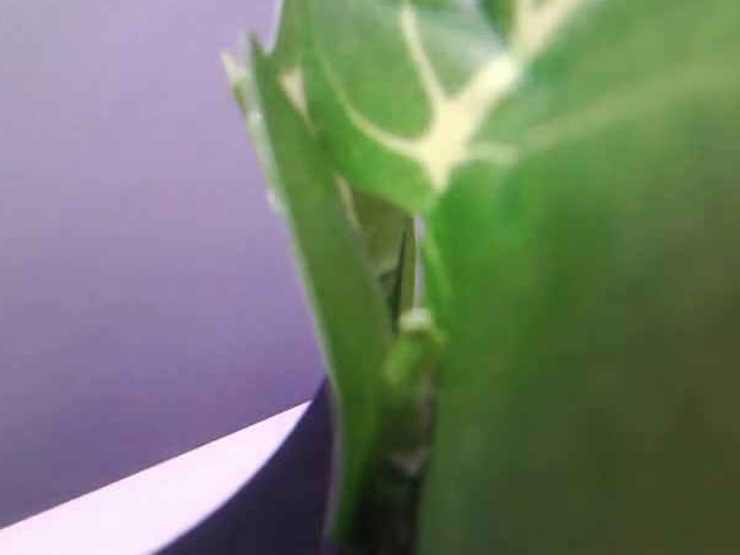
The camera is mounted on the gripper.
Measured from the camera, the closer of the spot at pixel (158, 457) and the spot at pixel (18, 111) is the spot at pixel (18, 111).
Measured from the camera, the spot at pixel (211, 489) is 54 centimetres away.
A straight line from the spot at pixel (211, 489) to the spot at pixel (146, 161) would be 38 centimetres long.
Between the spot at pixel (179, 163) and the spot at pixel (265, 285), the one closer to the camera is the spot at pixel (179, 163).
Seen from the camera, the spot at pixel (128, 101) lies at a depth of 65 centimetres.
From where the picture was taken, the spot at pixel (146, 161) is about 70 centimetres away.
